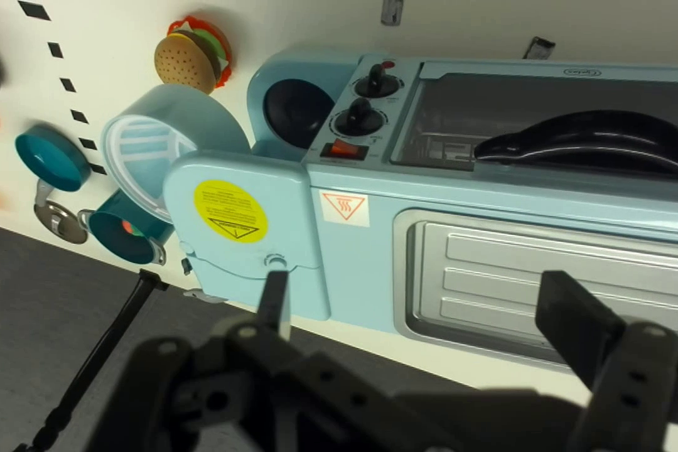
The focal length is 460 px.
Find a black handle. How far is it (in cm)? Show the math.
Pixel: (614, 140)
Edges: (597, 168), (603, 110)
Span in the image = sqrt((603 - 597)^2 + (168 - 110)^2) = 58 px
True span ≈ 3.1 cm
Distance = focal length * true span / span in the image = 460 * 3.1 / 58 = 24.6 cm
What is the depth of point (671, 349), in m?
0.107
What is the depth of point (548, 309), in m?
0.152
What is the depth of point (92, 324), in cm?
146.8
